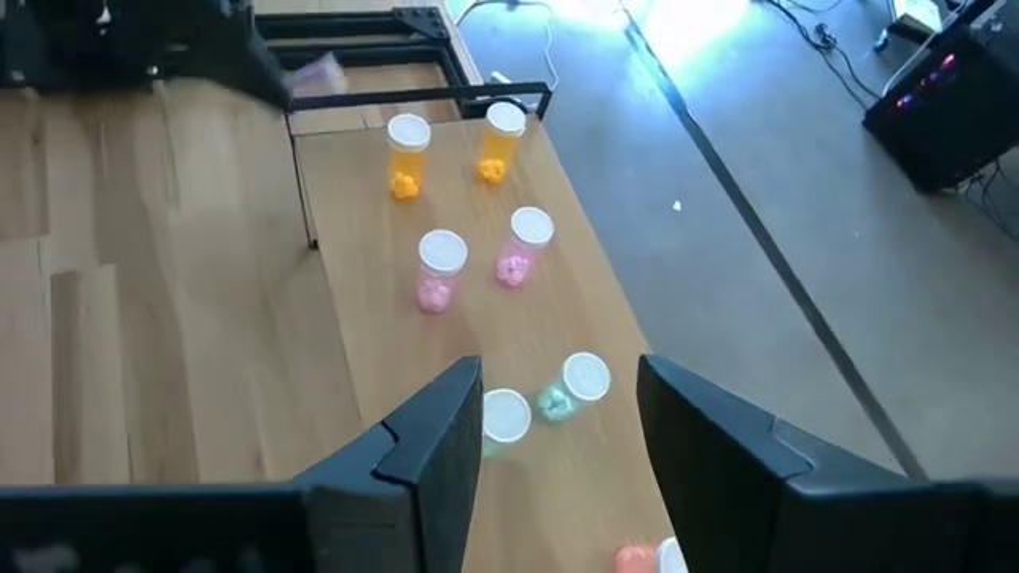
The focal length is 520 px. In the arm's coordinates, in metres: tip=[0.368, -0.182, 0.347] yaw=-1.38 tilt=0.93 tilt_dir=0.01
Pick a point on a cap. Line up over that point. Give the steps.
Cap: at (440, 247)
Going straight down, the gripper lands at: (426, 541)
Error right in the picture ~ -0.022 m (as if seen from straight overhead; perspective puts the point's pixel right of the landing spot)
Error up in the picture ~ 0.127 m
Picture right, in the arm's axes = (cos(yaw), sin(yaw)) = (cos(-1.38), sin(-1.38)) = (0.190, -0.982)
Picture up, in the arm's axes = (-sin(yaw), cos(yaw)) = (0.982, 0.190)
Move = error right * picture right + error up * picture up = -0.022 * (0.190, -0.982) + 0.127 * (0.982, 0.190) = (0.121, 0.046) m
Target = tip + move = (0.368, -0.182) + (0.121, 0.046) = (0.489, -0.136) m
Distance to move = sqrt(0.121**2 + 0.046**2) = 0.129 m
Lined up before moving (within 0.02 m)? 0.129 >= 0.02, so no
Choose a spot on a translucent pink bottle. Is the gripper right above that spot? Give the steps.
Translucent pink bottle: at (532, 225)
Going straight down, the gripper lands at: (426, 541)
Error right in the picture ~ 0.031 m
Error up in the picture ~ 0.153 m
Picture right, in the arm's axes = (cos(yaw), sin(yaw)) = (cos(-1.38), sin(-1.38)) = (0.190, -0.982)
Picture up, in the arm's axes = (-sin(yaw), cos(yaw)) = (0.982, 0.190)
Move = error right * picture right + error up * picture up = 0.031 * (0.190, -0.982) + 0.153 * (0.982, 0.190) = (0.156, -0.001) m
Target = tip + move = (0.368, -0.182) + (0.156, -0.001) = (0.524, -0.183) m
Distance to move = sqrt(0.156**2 + (-0.001)**2) = 0.156 m
Lined up (within 0.02 m)? 0.156 >= 0.02, so no
